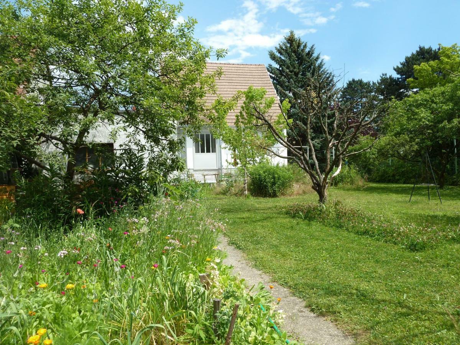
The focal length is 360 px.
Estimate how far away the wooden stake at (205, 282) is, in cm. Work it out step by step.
Opposite edges: (204, 273), (207, 289)
Real size ≈ 16.2 cm
Size in the image = √((207 - 204)² + (289 - 273)²) = 16 px
Depth = focal length × real size / size in the image = 360 × 16.2 / 16 = 364.5 cm
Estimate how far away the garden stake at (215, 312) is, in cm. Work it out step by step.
Opposite edges: (217, 298), (217, 334)
Real size ≈ 29.8 cm
Size in the image = 334 - 298 = 36 px
Depth = focal length × real size / size in the image = 360 × 29.8 / 36 = 298.0 cm
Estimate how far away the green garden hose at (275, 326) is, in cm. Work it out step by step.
Opposite edges: (259, 304), (288, 343)
Real size ≈ 43.9 cm
Size in the image = √((288 - 259)² + (343 - 304)²) = 49 px
Depth = focal length × real size / size in the image = 360 × 43.9 / 49 = 322.5 cm
